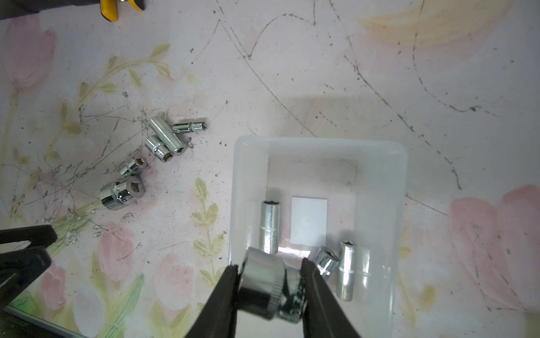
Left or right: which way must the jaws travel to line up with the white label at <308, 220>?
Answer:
right
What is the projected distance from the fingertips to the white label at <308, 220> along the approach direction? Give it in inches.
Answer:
3.5
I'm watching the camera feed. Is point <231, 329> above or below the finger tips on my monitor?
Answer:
below
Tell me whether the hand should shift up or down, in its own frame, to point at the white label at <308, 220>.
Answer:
down
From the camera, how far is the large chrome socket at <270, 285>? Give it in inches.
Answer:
3.1
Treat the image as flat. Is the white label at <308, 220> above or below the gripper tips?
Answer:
above
